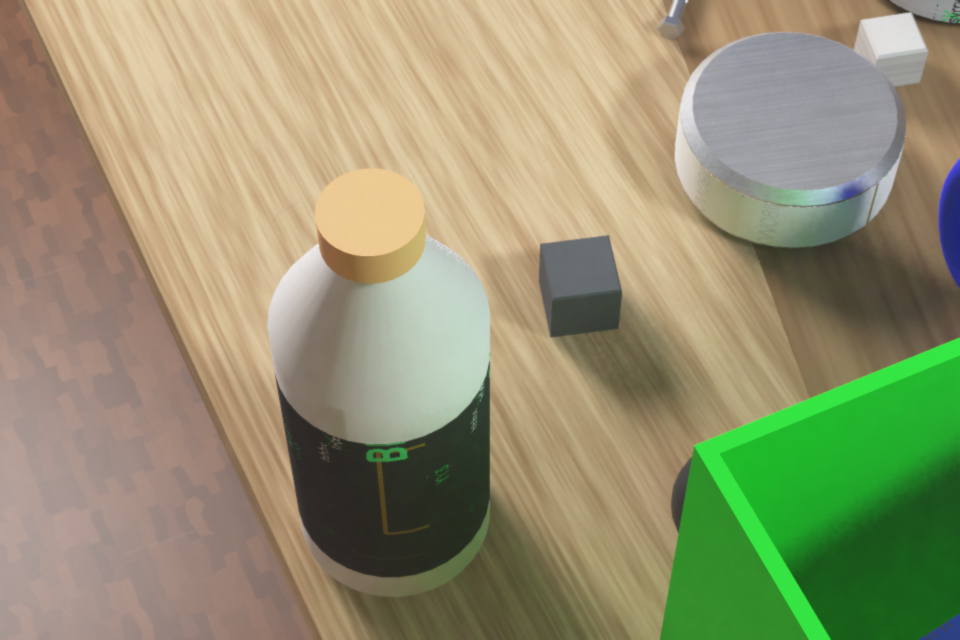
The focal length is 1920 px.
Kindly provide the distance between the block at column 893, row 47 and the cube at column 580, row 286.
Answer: The actual distance between the block at column 893, row 47 and the cube at column 580, row 286 is close to 6.8 inches.
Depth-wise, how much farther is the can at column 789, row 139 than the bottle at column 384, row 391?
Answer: The front-to-back separation from the bottle at column 384, row 391 back to the can at column 789, row 139 is 6.6 inches.
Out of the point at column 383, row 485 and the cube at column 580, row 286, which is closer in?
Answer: Of the point at column 383, row 485 and the cube at column 580, row 286, the lower depth value goes to the point at column 383, row 485.
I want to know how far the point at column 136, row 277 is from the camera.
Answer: Seen from the camera, the point at column 136, row 277 lies at a depth of 69.4 inches.
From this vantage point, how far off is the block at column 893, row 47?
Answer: The image puts the block at column 893, row 47 at a depth of 29.9 inches.
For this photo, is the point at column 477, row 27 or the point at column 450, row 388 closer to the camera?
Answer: Out of the point at column 477, row 27 and the point at column 450, row 388, closest to the camera is the point at column 450, row 388.
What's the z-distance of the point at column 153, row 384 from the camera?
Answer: The point at column 153, row 384 sits 66.9 inches from the camera.
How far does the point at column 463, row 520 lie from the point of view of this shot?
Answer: The range from the camera to the point at column 463, row 520 is 24.7 inches.
